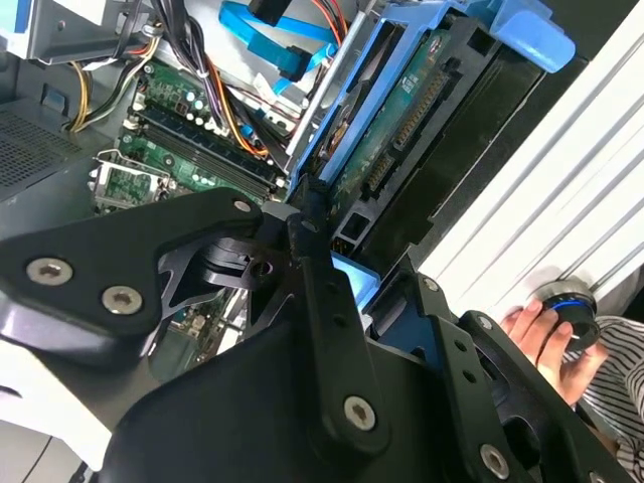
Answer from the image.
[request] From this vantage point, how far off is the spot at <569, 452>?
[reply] It's about 84 millimeters away.
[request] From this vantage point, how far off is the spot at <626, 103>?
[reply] It's about 348 millimeters away.
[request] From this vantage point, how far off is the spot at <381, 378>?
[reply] It's about 83 millimeters away.
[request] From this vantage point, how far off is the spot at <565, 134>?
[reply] It's about 365 millimeters away.
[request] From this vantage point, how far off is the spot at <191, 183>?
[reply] It's about 400 millimeters away.
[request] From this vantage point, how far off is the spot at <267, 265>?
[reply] It's about 110 millimeters away.
